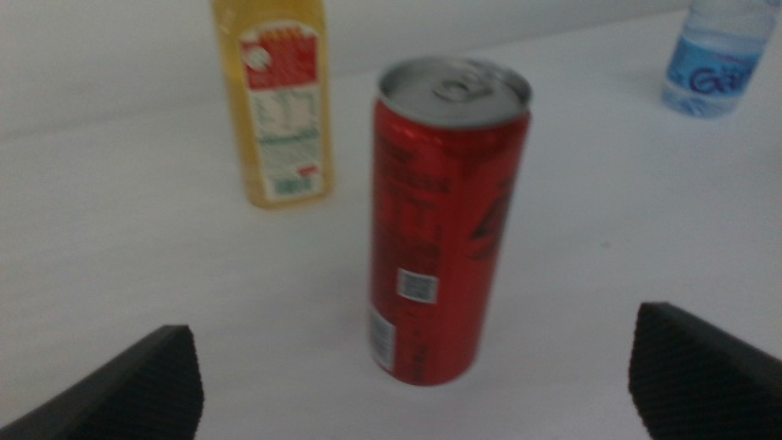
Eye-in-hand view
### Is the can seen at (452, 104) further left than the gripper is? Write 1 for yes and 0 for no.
0

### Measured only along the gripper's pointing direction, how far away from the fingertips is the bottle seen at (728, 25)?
roughly 348 millimeters

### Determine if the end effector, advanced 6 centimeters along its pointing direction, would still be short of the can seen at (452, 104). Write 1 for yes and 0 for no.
1

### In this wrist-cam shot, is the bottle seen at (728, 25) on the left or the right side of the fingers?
right

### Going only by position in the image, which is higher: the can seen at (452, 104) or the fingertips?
the can seen at (452, 104)

